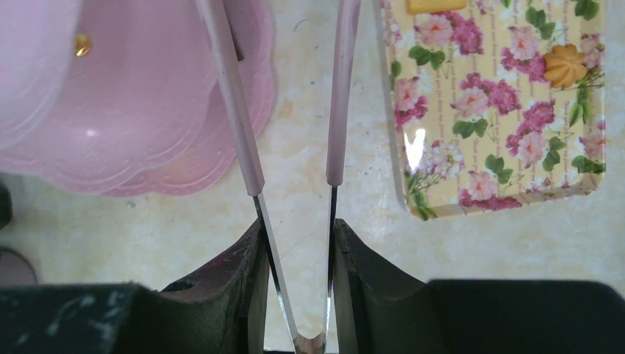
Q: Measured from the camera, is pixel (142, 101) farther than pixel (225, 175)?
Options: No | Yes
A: No
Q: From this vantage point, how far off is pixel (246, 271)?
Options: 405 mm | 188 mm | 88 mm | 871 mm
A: 88 mm
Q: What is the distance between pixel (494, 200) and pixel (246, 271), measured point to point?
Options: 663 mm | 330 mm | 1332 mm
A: 330 mm
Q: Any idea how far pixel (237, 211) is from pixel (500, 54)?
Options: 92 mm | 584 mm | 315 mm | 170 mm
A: 315 mm
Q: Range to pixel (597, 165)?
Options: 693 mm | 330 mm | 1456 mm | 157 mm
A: 330 mm
